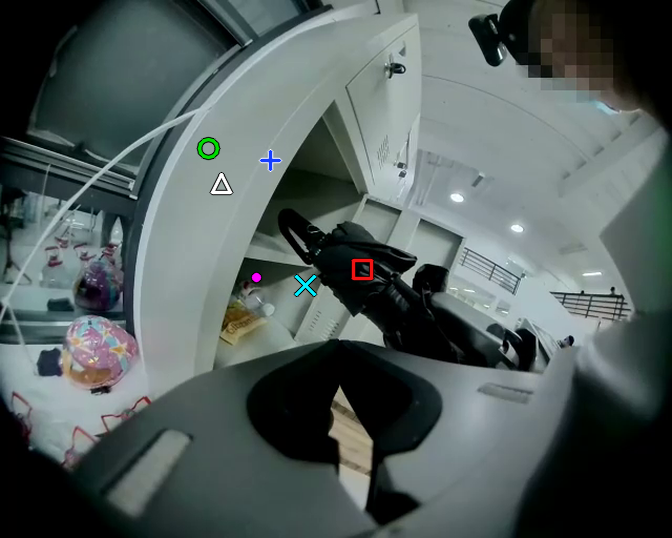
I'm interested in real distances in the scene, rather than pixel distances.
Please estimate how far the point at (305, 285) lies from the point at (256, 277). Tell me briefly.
Roughly 178 millimetres in a straight line.

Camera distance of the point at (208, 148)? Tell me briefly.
Close to 75 millimetres.

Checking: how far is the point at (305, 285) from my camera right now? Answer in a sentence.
That's 416 millimetres.

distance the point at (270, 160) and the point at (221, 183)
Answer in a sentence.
I'd say 50 millimetres.

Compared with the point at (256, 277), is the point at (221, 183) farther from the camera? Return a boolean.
False

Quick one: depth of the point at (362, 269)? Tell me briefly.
151 millimetres from the camera.

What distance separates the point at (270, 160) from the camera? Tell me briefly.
About 121 millimetres from the camera.

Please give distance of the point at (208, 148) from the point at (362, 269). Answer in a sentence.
That's roughly 160 millimetres.

